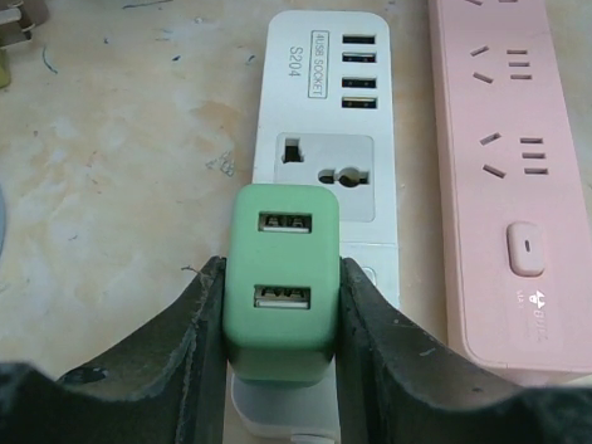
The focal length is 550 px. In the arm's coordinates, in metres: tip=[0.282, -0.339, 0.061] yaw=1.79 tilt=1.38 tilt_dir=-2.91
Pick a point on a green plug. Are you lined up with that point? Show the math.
Green plug: at (283, 264)
Spot straight below the gripper: (282, 272)
Offset right in the picture ≈ 0.002 m
Offset up in the picture ≈ -0.010 m
Picture right, in the arm's axes = (cos(yaw), sin(yaw)) = (cos(1.79), sin(1.79)) = (-0.217, 0.976)
Picture up, in the arm's axes = (-sin(yaw), cos(yaw)) = (-0.976, -0.217)
Move = offset right × picture right + offset up × picture up = 0.002 × (-0.217, 0.976) + (-0.010) × (-0.976, -0.217) = (0.009, 0.004) m
Goal = tip + move = (0.282, -0.339) + (0.009, 0.004) = (0.291, -0.335) m
Length of the move = √(0.009² + 0.004²) = 0.010 m
Lined up (within 0.02 m)? 0.010 < 0.02, so yes
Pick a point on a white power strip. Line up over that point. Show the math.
White power strip: at (323, 133)
Spot straight below the gripper: (282, 272)
Offset right in the picture ≈ 0.014 m
Offset up in the picture ≈ 0.059 m
Picture right, in the arm's axes = (cos(yaw), sin(yaw)) = (cos(1.79), sin(1.79)) = (-0.217, 0.976)
Picture up, in the arm's axes = (-sin(yaw), cos(yaw)) = (-0.976, -0.217)
Move = offset right × picture right + offset up × picture up = 0.014 × (-0.217, 0.976) + 0.059 × (-0.976, -0.217) = (-0.061, 0.001) m
Goal = tip + move = (0.282, -0.339) + (-0.061, 0.001) = (0.221, -0.338) m
Length of the move = √((-0.061)² + 0.001²) = 0.061 m
Already lined up (within 0.02 m)? 0.061 ≥ 0.02, so no
